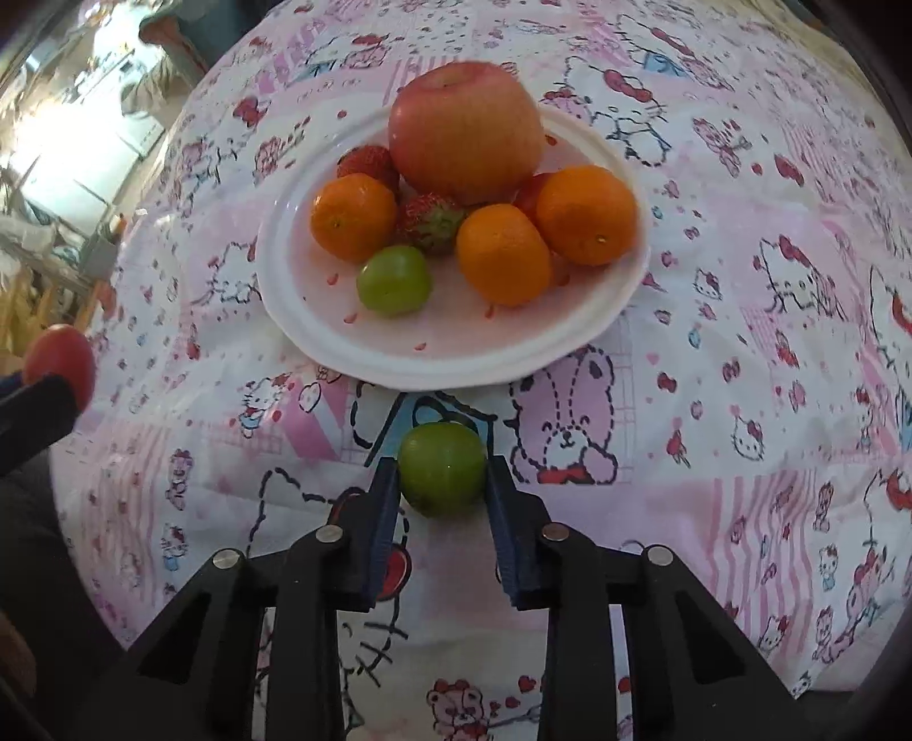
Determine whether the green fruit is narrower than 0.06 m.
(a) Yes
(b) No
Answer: (a)
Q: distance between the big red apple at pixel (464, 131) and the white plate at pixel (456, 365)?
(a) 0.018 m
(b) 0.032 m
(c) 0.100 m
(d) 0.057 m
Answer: (c)
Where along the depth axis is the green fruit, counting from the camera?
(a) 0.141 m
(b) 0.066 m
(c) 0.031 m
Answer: (a)
